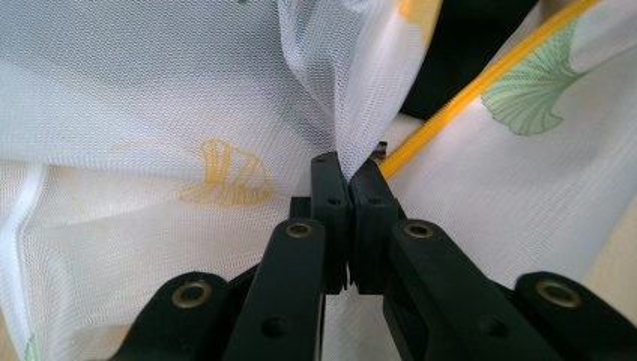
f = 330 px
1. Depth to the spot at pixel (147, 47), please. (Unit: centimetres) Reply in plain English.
Looking through the camera, the spot at pixel (147, 47) is about 10.8 cm away.
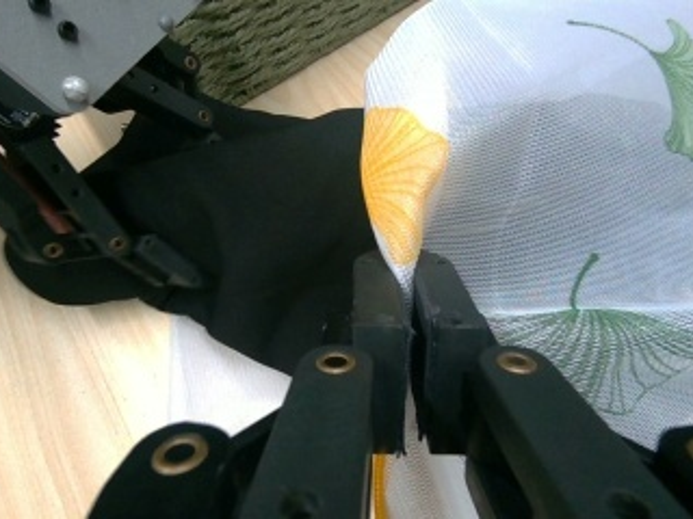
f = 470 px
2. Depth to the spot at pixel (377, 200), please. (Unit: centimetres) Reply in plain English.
Looking through the camera, the spot at pixel (377, 200) is about 12.0 cm away.
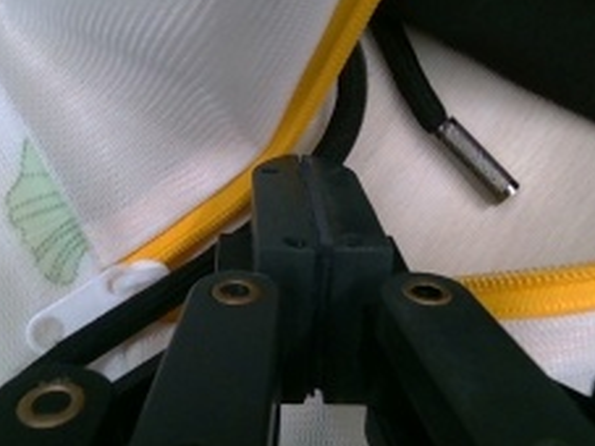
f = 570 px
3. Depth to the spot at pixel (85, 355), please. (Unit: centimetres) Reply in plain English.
Looking through the camera, the spot at pixel (85, 355) is about 8.9 cm away.
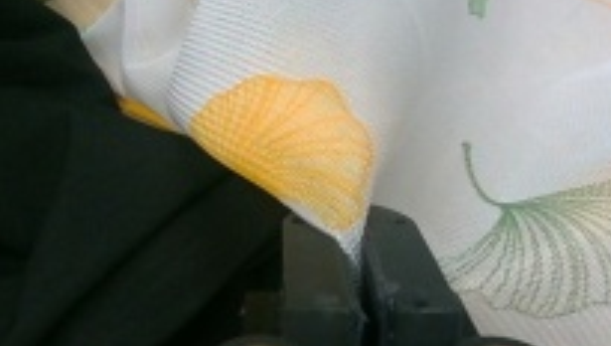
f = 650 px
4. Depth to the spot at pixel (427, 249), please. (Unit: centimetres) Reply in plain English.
Looking through the camera, the spot at pixel (427, 249) is about 9.4 cm away.
